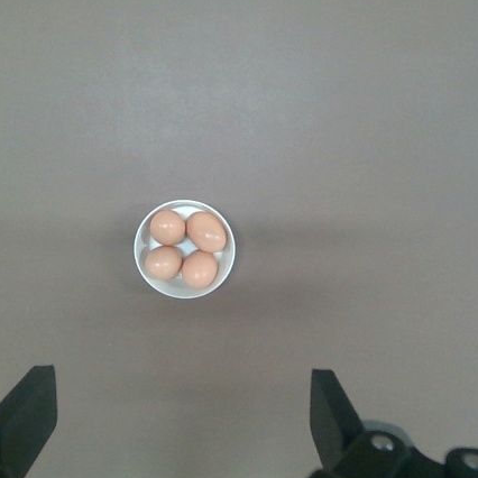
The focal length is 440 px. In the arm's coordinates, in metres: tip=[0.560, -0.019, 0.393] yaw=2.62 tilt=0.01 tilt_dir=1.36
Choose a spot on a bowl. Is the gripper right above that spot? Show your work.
Bowl: pixel (185, 248)
Going straight down, the gripper lands at: (203, 236)
Offset right in the image: about -0.023 m
Offset up in the image: about -0.020 m
Image right, in the arm's axes = (cos(yaw), sin(yaw)) = (cos(2.62), sin(2.62)) = (-0.867, 0.498)
Image up, in the arm's axes = (-sin(yaw), cos(yaw)) = (-0.498, -0.867)
Move = offset right * image right + offset up * image up = -0.023 * (-0.867, 0.498) + (-0.020) * (-0.498, -0.867) = (0.030, 0.006) m
Target = tip + move = (0.560, -0.019) + (0.030, 0.006) = (0.590, -0.013) m
Distance to move = sqrt(0.030^2 + 0.006^2) = 0.031 m
Lined up (within 0.02 m)? 0.031 >= 0.02, so no
